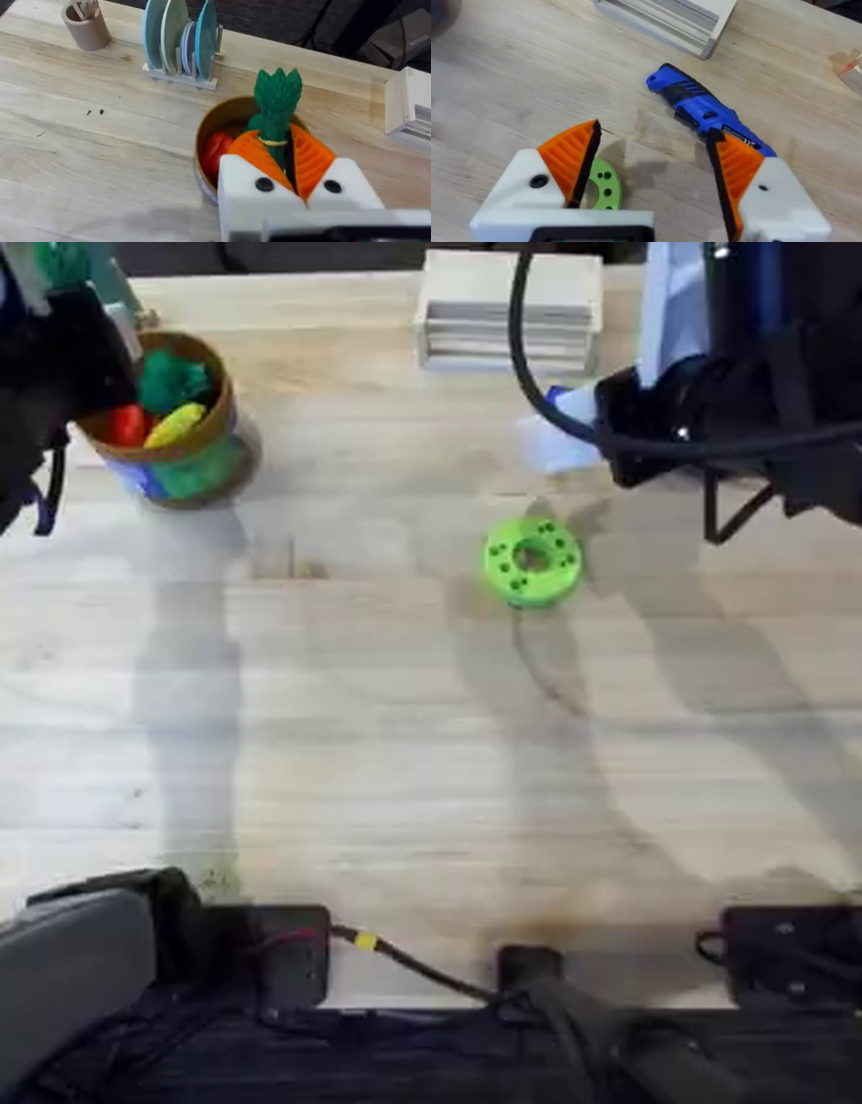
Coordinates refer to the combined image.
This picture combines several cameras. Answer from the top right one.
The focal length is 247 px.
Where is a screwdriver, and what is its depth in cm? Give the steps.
Position in the image: (704, 107)
Edge pixels: (697, 133), (722, 104)
Size in pixels = sqrt((722 - 697)^2 + (133 - 104)^2) = 38 px
Real size: about 4.7 cm
Depth = focal length * real size / size in pixels = 247 * 4.7 / 38 = 30.6 cm
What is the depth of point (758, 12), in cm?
38.3
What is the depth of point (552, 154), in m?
0.17
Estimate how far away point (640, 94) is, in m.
0.33
